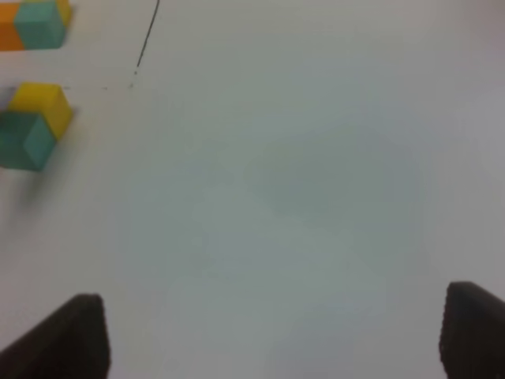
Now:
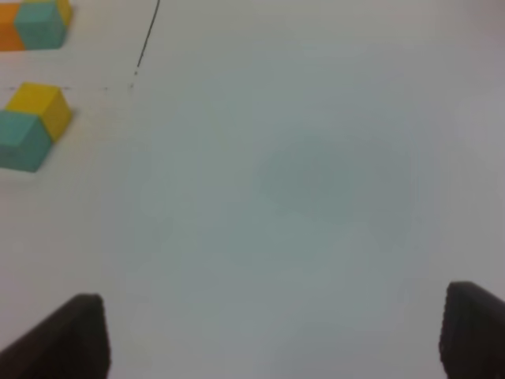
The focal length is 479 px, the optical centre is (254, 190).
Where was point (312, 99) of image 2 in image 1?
[312, 98]
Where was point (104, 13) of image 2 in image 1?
[103, 12]
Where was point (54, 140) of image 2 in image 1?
[57, 139]
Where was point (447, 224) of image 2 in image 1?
[448, 221]
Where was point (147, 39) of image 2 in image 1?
[147, 38]
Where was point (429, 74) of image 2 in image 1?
[428, 72]
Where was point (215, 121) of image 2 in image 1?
[215, 120]
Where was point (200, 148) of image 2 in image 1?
[202, 147]
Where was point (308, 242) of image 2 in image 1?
[310, 239]
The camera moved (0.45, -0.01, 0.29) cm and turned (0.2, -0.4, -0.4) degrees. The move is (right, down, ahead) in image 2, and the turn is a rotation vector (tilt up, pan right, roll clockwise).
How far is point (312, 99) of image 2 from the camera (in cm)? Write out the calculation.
In image 1: (312, 98)
Lens distortion: small
Corrected for the turn = (312, 98) rotated by (-0.2, 0.4, 0.4) degrees = (316, 100)
Parallax in x = 316 - 312 = 4 px, too small to triangulate
Depth ≈ 49.6 cm
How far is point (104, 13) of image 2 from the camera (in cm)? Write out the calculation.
In image 1: (103, 12)
Lens distortion: small
Corrected for the turn = (103, 12) rotated by (-0.2, 0.4, 0.4) degrees = (108, 13)
Parallax in x = 108 - 104 = 4 px, too small to triangulate
Depth ≈ 59.1 cm
